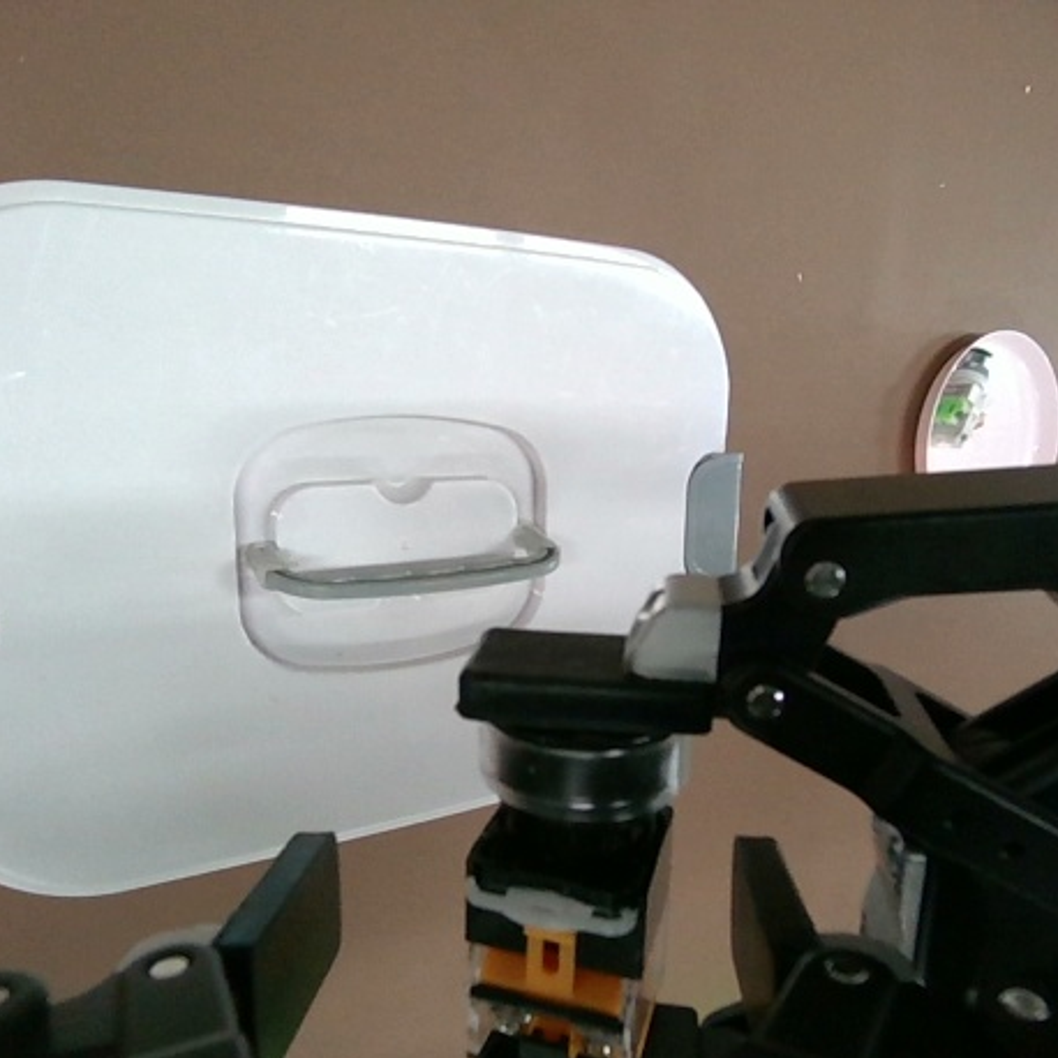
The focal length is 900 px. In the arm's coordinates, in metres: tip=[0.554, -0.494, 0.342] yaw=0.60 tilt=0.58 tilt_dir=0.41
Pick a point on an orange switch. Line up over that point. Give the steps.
Orange switch: at (560, 913)
Where the gripper would land: (533, 902)
Error right in the picture ≈ -0.013 m (measured in the arm's xy plane; from this camera angle, the point appears right of the landing spot)
Error up in the picture ≈ 0.018 m
Picture right, in the arm's axes = (cos(yaw), sin(yaw)) = (cos(0.60), sin(0.60)) = (0.825, 0.565)
Picture up, in the arm's axes = (-sin(yaw), cos(yaw)) = (-0.565, 0.825)
Move = error right × picture right + error up × picture up = -0.013 × (0.825, 0.565) + 0.018 × (-0.565, 0.825) = (-0.021, 0.008) m
Target = tip + move = (0.554, -0.494) + (-0.021, 0.008) = (0.533, -0.486) m
Length of the move = √((-0.021)² + 0.008²) = 0.022 m
Lined up before moving (within 0.02 m)? 0.022 ≥ 0.02, so no
